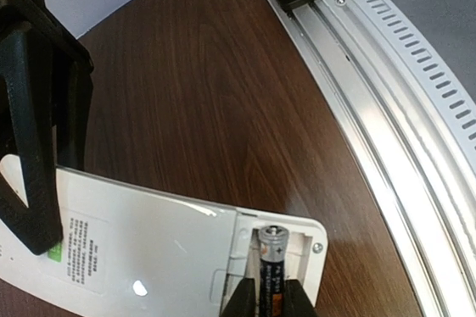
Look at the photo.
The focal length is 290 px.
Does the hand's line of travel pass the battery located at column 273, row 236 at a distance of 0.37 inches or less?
No.
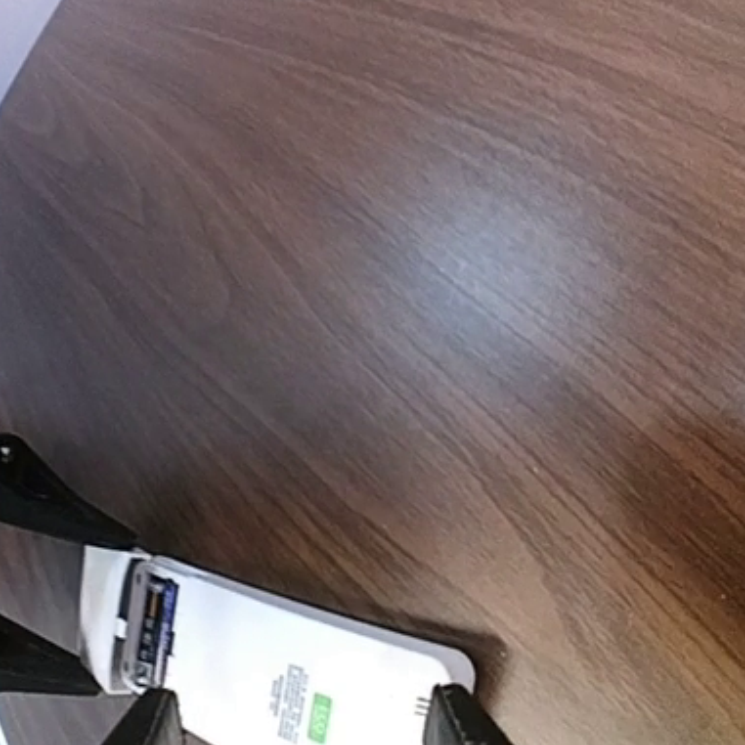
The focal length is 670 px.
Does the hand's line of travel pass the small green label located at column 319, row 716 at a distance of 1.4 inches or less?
No.
